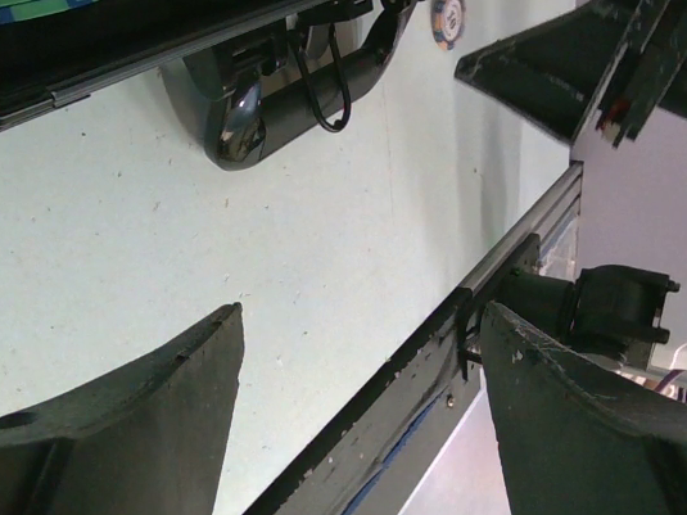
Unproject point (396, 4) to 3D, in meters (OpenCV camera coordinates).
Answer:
(0.025, -0.120, 0.259)

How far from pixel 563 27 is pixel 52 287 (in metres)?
0.249

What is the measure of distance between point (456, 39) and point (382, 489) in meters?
0.336

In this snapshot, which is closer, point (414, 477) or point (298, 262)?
point (298, 262)

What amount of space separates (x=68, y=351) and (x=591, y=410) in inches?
7.03

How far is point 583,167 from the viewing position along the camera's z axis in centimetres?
76.0

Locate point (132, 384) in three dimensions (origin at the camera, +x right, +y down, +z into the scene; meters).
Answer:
(-0.035, 0.021, 0.093)

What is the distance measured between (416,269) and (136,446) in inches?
13.17

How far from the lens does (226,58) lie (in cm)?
17.5

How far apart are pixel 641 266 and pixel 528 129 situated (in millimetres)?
349

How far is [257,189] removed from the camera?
26.0 cm

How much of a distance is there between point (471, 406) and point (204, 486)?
0.463 m

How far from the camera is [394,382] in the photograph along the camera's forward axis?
0.402m

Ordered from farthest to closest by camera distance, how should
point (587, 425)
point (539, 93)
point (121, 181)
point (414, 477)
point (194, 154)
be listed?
point (414, 477), point (539, 93), point (194, 154), point (121, 181), point (587, 425)

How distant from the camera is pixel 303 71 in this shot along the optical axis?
0.771ft

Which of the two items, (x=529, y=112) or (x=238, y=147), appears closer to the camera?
(x=238, y=147)

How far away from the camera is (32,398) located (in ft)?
0.622

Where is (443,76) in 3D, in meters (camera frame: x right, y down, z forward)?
(0.072, -0.130, 0.390)

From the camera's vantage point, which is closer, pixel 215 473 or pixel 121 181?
pixel 215 473

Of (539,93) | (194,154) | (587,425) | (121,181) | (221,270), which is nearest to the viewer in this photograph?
(587,425)

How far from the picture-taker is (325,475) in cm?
34.7

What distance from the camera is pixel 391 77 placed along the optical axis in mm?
335

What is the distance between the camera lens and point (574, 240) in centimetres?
79.7
